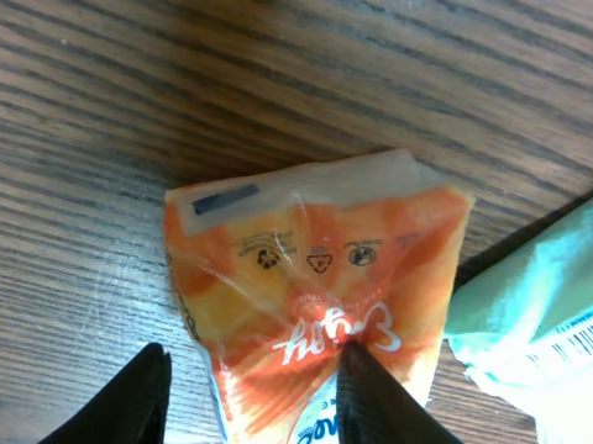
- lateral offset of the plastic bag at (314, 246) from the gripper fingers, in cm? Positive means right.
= 1.3
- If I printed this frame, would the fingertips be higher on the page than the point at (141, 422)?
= yes
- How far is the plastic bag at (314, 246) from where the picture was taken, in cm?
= 7.5
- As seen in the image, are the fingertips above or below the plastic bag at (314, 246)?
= below
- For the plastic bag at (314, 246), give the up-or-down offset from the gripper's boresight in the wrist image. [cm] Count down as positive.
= -3.5
